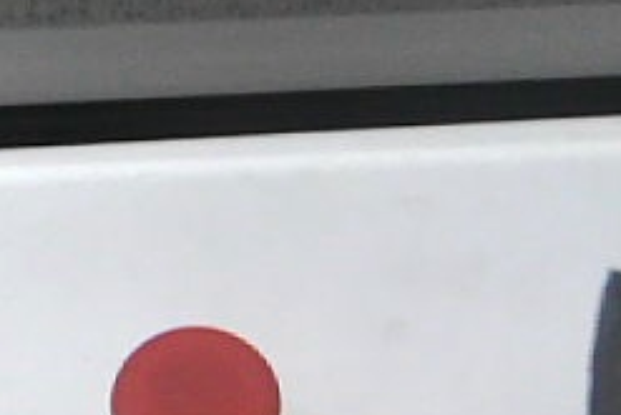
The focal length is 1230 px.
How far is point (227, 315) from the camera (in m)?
0.39
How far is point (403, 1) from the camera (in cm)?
39.7
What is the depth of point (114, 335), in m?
0.38
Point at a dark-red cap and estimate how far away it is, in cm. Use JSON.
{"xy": [194, 403], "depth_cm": 27.5}
